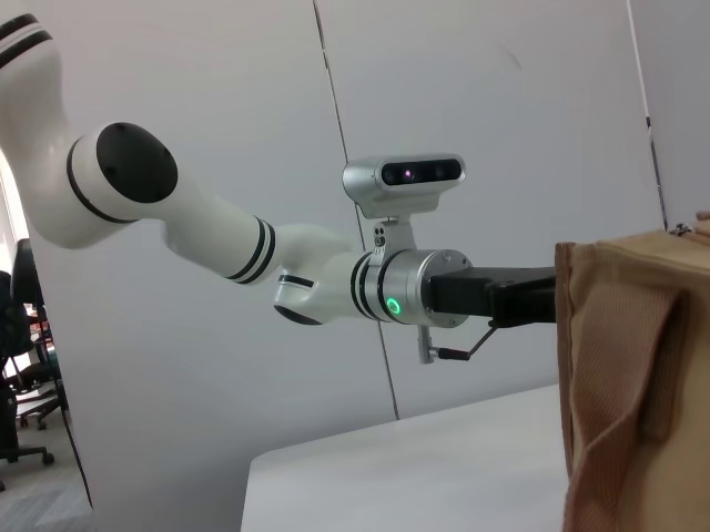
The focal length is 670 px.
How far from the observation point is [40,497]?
111.38 inches

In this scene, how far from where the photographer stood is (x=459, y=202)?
2.890ft

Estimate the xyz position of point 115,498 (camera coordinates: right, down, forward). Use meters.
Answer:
(-0.307, 0.287, 0.844)

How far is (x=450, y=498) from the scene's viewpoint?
602 mm

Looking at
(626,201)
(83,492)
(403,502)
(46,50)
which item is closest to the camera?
(46,50)

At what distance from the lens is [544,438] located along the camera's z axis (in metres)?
0.70

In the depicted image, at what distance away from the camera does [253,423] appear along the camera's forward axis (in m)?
0.86

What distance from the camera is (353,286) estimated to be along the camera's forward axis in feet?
1.79

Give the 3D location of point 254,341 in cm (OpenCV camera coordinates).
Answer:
(-13.8, 9.5, 85.8)

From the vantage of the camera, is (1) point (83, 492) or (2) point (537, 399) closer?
(2) point (537, 399)

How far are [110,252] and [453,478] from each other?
0.49 metres

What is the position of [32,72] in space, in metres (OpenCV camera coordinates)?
(-0.219, -0.130, 0.450)

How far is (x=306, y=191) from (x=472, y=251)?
23.1 centimetres

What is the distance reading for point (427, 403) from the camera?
2.910ft

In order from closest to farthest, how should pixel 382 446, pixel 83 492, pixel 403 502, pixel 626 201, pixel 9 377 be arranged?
1. pixel 403 502
2. pixel 382 446
3. pixel 626 201
4. pixel 83 492
5. pixel 9 377

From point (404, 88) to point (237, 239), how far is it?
1.352 feet

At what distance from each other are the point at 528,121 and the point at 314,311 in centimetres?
45.9

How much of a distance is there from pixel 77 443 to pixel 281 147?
1.462 feet

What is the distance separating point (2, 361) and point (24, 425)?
3.778 ft

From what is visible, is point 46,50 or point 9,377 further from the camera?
point 9,377

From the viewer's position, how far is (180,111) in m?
0.83

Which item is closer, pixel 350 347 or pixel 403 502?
pixel 403 502

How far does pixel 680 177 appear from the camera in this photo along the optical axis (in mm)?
889
